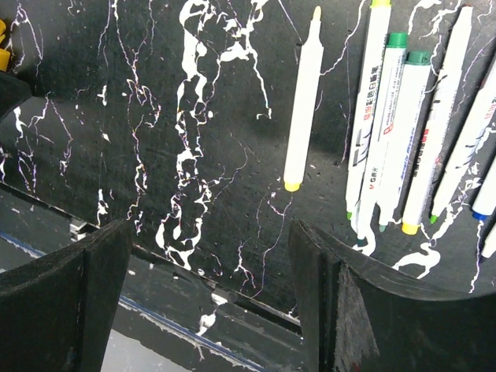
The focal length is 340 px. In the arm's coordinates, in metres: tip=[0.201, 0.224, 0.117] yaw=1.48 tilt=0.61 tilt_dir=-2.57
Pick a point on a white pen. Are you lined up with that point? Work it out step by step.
White pen: pixel (471, 131)
Spot straight below the gripper: (272, 156)
Offset right in the image: about 0.111 m
Offset up in the image: about 0.031 m
Image right, in the arm's axes = (cos(yaw), sin(yaw)) = (cos(1.48), sin(1.48)) = (0.091, 0.996)
Image up, in the arm's axes = (-sin(yaw), cos(yaw)) = (-0.996, 0.091)
Move = offset right * image right + offset up * image up = 0.111 * (0.091, 0.996) + 0.031 * (-0.996, 0.091) = (-0.021, 0.113) m
Target = tip + move = (0.201, 0.224) + (-0.021, 0.113) = (0.180, 0.337) m
Distance to move = sqrt((-0.021)^2 + 0.113^2) = 0.115 m
Lined up (within 0.02 m)? 0.115 >= 0.02, so no
